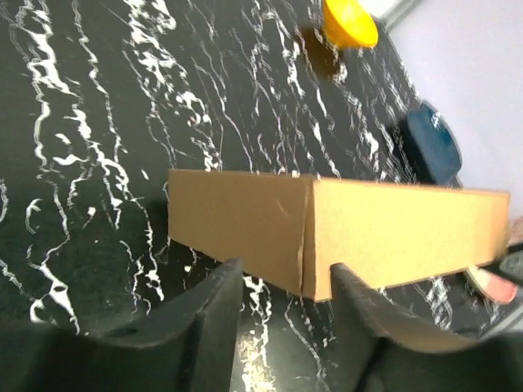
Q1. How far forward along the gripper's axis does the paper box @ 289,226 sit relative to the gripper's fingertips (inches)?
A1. That'd be 1.2 in.

